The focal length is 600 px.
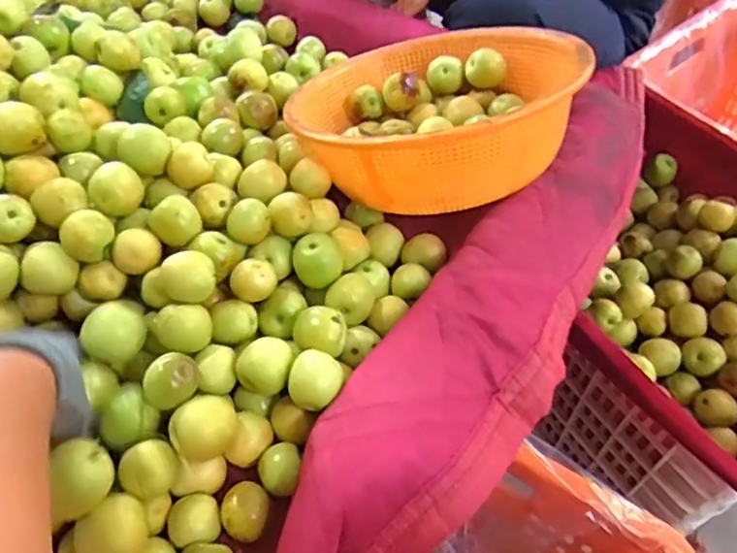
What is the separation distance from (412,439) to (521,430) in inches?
3.61

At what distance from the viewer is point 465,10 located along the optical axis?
28.06 inches

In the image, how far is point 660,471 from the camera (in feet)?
1.928

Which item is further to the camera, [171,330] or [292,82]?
[292,82]

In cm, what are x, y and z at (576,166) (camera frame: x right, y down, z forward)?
(18.7, -9.9, 53.9)

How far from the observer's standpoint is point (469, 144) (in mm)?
445

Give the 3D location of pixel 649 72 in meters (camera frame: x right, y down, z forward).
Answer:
(0.437, -0.318, 0.933)

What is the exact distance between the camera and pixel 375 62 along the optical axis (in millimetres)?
641

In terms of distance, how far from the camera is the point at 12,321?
445mm

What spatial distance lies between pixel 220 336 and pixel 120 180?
14.1 cm

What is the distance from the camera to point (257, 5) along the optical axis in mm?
815

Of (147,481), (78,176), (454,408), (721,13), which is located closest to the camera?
(147,481)

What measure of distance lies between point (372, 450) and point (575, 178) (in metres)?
0.307

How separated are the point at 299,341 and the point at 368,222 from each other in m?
0.161

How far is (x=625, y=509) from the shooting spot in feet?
1.573

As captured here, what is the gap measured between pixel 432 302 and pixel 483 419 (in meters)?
0.093

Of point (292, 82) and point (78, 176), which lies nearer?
point (78, 176)

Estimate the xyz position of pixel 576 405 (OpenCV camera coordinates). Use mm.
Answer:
(232, 143, 668)

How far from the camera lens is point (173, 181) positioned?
48.8 cm

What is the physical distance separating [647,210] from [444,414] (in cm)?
52.5

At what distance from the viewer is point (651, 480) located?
0.609 metres

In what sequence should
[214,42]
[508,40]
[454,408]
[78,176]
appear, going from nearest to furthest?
[454,408]
[78,176]
[508,40]
[214,42]
